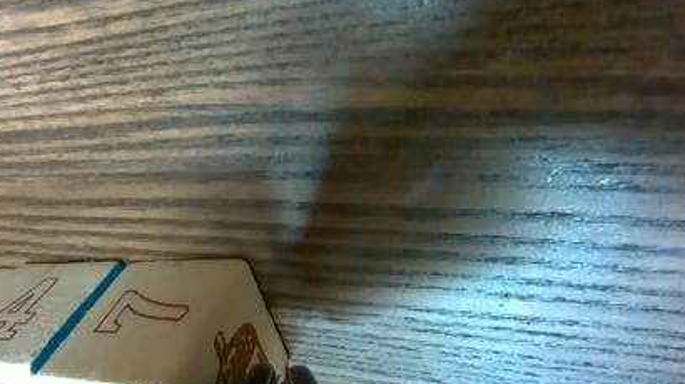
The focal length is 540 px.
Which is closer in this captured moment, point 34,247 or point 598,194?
point 598,194

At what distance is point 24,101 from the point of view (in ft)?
0.30

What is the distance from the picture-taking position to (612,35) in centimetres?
6.6

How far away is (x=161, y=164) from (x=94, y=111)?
0.01 metres

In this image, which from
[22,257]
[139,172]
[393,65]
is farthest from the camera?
[22,257]

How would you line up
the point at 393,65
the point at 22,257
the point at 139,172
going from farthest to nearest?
the point at 22,257
the point at 139,172
the point at 393,65

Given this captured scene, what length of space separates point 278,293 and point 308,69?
4.6cm

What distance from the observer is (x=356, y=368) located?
0.11 m

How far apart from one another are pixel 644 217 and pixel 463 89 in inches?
1.19

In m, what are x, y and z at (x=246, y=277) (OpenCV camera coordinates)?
(-0.018, 0.016, 0.099)

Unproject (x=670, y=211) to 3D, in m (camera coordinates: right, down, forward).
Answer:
(0.043, 0.003, 0.076)

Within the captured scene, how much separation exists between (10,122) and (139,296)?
0.04 meters

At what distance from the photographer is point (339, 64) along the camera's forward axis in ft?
0.24

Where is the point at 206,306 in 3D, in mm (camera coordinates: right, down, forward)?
(-23, 20, 90)

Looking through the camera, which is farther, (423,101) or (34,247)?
(34,247)

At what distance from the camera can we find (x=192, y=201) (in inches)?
3.74

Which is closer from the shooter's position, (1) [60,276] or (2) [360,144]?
(2) [360,144]

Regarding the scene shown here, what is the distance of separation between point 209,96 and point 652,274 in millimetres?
69

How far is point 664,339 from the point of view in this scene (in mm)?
88

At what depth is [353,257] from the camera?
93 millimetres

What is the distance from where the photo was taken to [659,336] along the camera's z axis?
3.45 inches

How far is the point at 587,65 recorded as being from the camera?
6.8 cm

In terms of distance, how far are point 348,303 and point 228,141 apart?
3.7 centimetres
